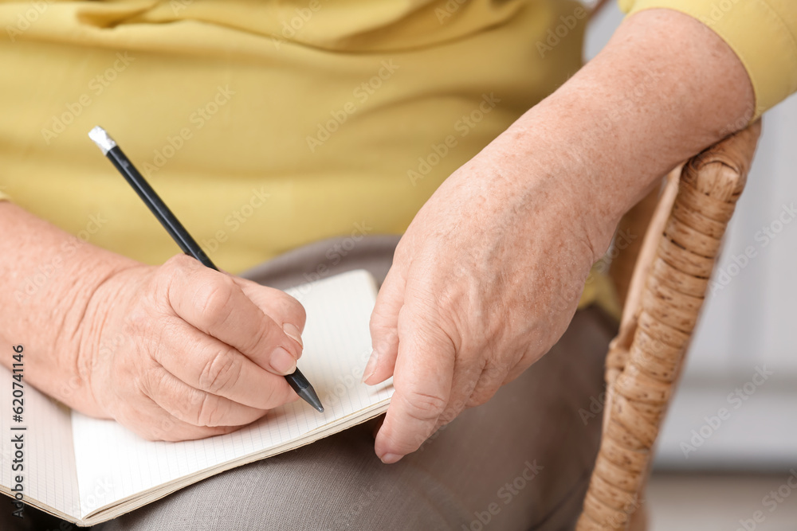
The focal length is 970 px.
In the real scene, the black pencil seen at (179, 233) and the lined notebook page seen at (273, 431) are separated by one hundred three millimetres, point to point.
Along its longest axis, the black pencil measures one hundred seventy millimetres.
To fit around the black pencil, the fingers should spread six millimetres.
